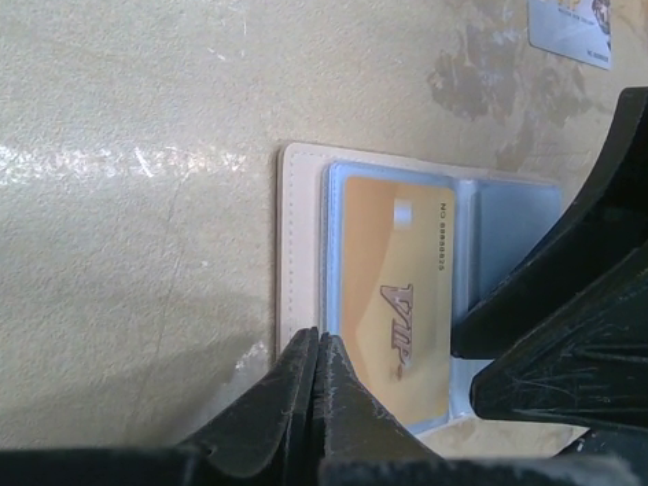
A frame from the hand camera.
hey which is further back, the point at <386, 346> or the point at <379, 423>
point at <386, 346>
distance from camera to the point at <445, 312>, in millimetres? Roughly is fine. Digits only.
196
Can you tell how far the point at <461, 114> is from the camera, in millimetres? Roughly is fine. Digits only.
217
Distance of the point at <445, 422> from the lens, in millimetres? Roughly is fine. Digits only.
198
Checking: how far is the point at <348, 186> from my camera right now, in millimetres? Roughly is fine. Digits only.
171
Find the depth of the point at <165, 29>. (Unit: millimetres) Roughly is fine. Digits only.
142
